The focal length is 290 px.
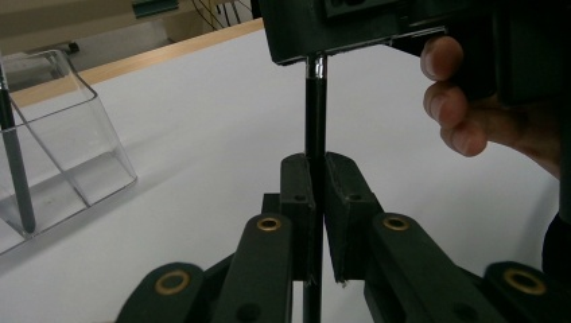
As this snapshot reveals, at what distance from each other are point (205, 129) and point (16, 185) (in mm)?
159

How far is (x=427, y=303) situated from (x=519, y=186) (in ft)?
0.905

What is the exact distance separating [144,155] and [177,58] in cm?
21.1

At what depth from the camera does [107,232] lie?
0.723ft

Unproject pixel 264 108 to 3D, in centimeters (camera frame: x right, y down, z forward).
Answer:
(-2.5, -6.2, 34.2)

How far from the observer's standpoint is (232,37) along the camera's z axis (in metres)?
0.546

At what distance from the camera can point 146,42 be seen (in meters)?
1.948

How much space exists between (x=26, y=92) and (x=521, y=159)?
1.400 feet

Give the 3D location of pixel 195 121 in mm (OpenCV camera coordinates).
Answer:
(-99, -43, 321)

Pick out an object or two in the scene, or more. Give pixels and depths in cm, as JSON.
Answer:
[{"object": "holder", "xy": [68, 148], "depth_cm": 19.9}]

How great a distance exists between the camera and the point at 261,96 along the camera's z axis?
361mm

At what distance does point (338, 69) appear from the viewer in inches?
16.30

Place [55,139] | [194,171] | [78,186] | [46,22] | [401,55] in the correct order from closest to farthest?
1. [55,139]
2. [78,186]
3. [194,171]
4. [401,55]
5. [46,22]

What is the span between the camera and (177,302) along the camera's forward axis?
5.1cm

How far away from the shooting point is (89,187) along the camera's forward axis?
8.91 inches

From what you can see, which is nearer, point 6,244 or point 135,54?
point 6,244

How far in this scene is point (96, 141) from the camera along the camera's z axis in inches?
8.33

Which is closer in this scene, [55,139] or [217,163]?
[55,139]
